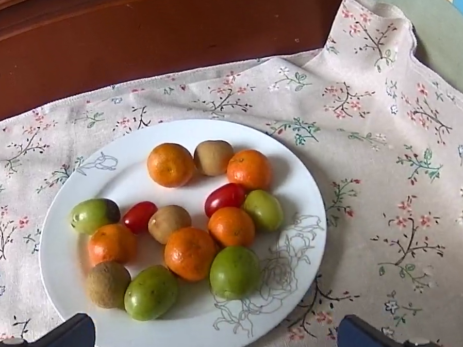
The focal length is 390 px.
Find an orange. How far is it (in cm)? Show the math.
Position in the image: (170, 166)
Edges: (147, 165), (194, 165)
Apparent size = 194 − 147 = 47 px
Real size ≈ 3.5 cm
Distance = focal length × real size / apparent size = 390 × 3.5 / 47 = 29.0 cm
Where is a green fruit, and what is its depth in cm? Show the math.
Position in the image: (150, 296)
Edges: (127, 312), (173, 275)
Apparent size = √((173 − 127)² + (312 − 275)²) = 59 px
Real size ≈ 3.6 cm
Distance = focal length × real size / apparent size = 390 × 3.6 / 59 = 23.8 cm
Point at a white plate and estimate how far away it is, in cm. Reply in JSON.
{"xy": [204, 327], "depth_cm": 22.3}
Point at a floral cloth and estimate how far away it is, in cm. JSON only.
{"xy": [451, 243], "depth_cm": 24.3}
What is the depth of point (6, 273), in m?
0.271
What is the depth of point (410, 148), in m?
0.294
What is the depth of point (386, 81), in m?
0.314
